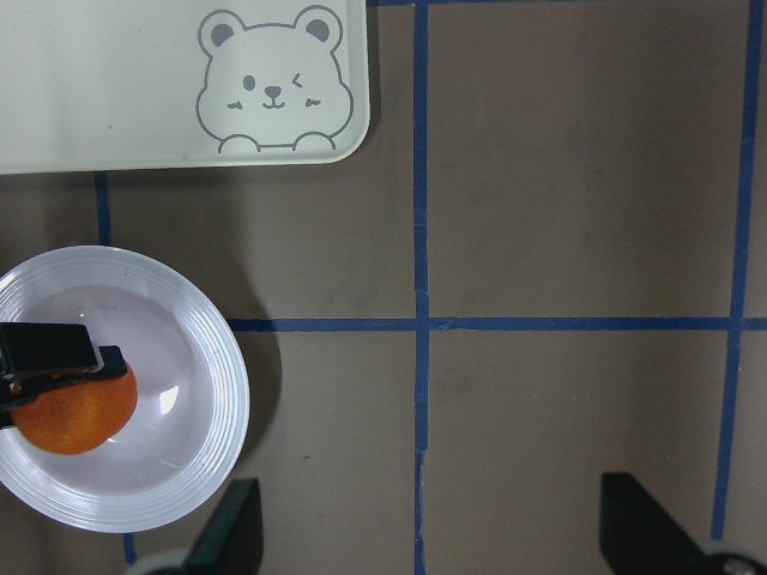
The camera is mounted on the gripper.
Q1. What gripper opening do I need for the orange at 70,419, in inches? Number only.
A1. 1.7

